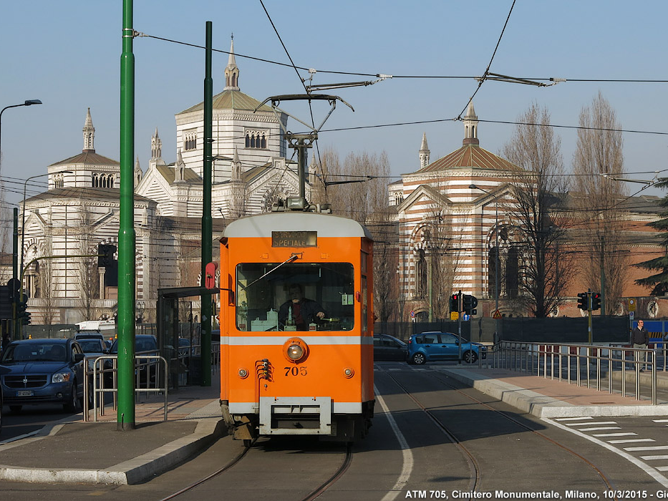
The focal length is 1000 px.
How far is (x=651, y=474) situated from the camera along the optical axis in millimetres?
10707

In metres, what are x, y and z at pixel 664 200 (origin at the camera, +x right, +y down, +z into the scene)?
(21.08, -3.22, 63.68)

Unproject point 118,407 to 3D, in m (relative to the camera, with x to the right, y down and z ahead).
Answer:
(-3.11, 2.27, 14.55)

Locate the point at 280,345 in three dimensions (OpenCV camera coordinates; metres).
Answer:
(-0.67, 1.19, 12.57)

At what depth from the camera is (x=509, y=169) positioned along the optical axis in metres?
72.6

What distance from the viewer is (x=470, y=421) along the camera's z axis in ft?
55.8

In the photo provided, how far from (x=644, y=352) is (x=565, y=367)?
9.20m

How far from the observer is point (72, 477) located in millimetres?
10645

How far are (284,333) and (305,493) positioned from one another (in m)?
3.00

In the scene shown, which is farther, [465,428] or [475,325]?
[475,325]

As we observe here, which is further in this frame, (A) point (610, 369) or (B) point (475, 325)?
(B) point (475, 325)

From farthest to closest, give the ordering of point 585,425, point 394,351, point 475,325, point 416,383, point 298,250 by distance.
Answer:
point 475,325, point 394,351, point 416,383, point 585,425, point 298,250

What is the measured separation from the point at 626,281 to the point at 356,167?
22.5m

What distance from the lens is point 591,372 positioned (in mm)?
22585

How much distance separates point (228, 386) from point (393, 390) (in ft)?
46.3

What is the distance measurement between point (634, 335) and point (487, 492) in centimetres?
2597

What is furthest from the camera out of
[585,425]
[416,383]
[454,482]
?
[416,383]

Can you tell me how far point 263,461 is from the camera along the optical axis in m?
12.4

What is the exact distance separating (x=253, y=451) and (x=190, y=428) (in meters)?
1.81

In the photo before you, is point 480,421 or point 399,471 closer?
point 399,471

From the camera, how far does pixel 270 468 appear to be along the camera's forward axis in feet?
38.9

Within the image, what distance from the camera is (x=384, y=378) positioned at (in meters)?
33.0

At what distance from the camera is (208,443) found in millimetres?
14146
